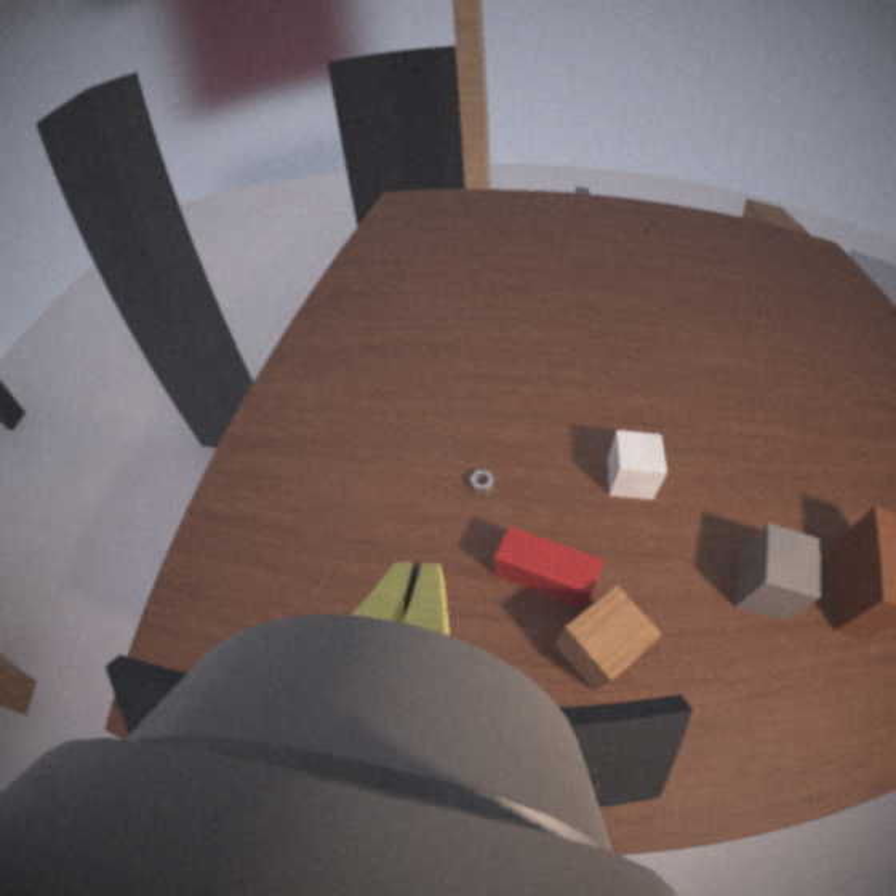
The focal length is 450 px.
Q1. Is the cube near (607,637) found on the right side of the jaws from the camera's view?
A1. yes

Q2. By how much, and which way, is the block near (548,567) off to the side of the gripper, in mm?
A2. Roughly 81 mm to the right for the block near (548,567).

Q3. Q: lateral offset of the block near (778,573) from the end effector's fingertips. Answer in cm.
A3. Close to 26.4 cm to the right.

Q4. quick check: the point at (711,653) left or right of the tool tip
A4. Right, as far as I can tell.

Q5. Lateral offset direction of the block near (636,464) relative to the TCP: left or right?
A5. It's right for the block near (636,464).

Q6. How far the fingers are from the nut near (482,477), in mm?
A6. 288 mm, roughly.

